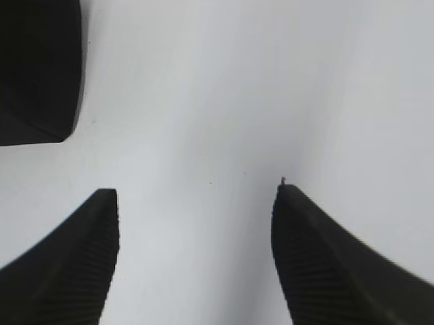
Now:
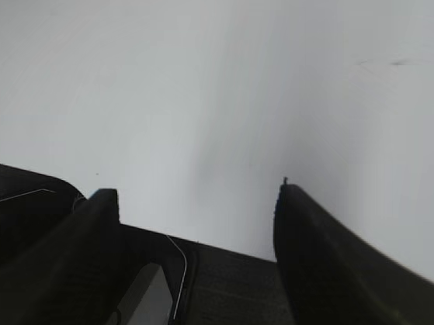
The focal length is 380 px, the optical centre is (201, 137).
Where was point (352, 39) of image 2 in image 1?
hidden
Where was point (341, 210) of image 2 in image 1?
out of view
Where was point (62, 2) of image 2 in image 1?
[47, 196]
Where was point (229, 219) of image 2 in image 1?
out of view
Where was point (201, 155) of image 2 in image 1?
out of view
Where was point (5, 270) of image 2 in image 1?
on the gripper
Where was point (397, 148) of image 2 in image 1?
out of view
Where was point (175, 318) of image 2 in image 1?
out of view
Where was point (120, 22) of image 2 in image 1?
hidden
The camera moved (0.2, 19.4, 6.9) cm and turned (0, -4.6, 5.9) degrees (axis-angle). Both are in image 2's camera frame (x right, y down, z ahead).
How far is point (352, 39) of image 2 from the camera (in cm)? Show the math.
In image 1: hidden, so can't triangulate
Depth: about 32.0 cm
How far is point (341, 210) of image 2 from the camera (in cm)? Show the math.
In image 1: out of view, so can't triangulate
Depth: about 31.3 cm
